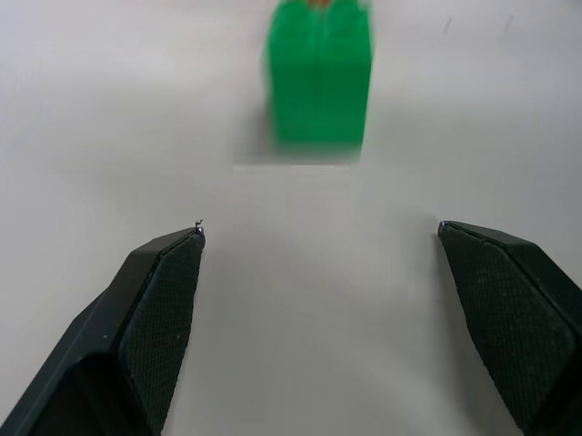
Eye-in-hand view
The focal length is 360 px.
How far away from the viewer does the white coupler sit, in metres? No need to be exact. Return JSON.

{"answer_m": null}

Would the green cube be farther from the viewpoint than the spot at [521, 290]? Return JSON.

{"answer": true}

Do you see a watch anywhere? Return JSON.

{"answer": false}

